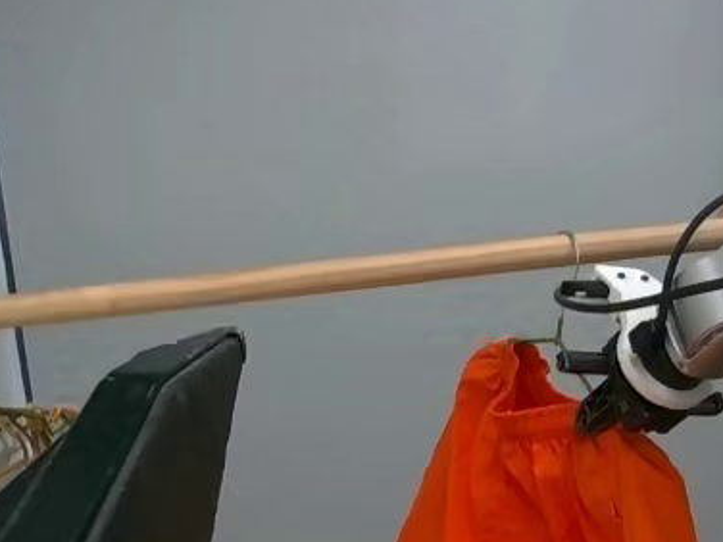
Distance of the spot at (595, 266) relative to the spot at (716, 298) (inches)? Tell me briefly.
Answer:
Between the spot at (716, 298) and the spot at (595, 266), the distance is 4.9 inches.
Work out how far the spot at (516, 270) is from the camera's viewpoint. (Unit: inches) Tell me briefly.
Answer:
In camera coordinates, the spot at (516, 270) has a depth of 20.9 inches.
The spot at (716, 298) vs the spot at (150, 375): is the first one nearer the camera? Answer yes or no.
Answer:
No.
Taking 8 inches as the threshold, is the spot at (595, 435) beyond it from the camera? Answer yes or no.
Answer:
Yes.
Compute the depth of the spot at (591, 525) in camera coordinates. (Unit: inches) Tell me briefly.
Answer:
From the viewpoint of this photo, the spot at (591, 525) is 19.7 inches away.
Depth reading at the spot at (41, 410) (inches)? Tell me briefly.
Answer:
The range from the camera to the spot at (41, 410) is 26.4 inches.
